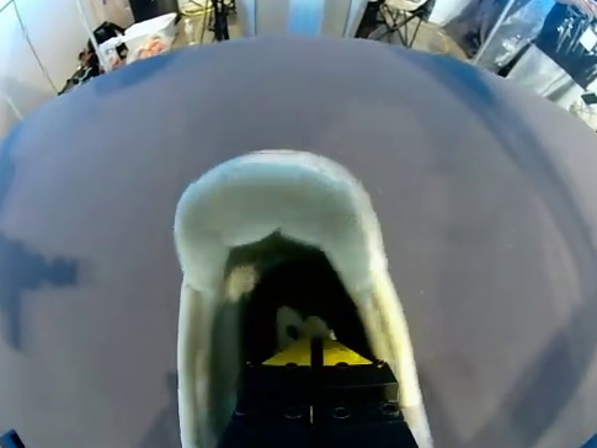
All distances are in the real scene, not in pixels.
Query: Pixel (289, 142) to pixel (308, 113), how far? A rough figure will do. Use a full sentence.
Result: The vector from pixel (289, 142) to pixel (308, 113) has a length of 0.04 m.
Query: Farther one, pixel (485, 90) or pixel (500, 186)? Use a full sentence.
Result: Between pixel (485, 90) and pixel (500, 186), the more distant from the lens is pixel (485, 90).
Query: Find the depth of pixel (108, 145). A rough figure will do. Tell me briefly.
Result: In camera coordinates, pixel (108, 145) has a depth of 0.20 m.
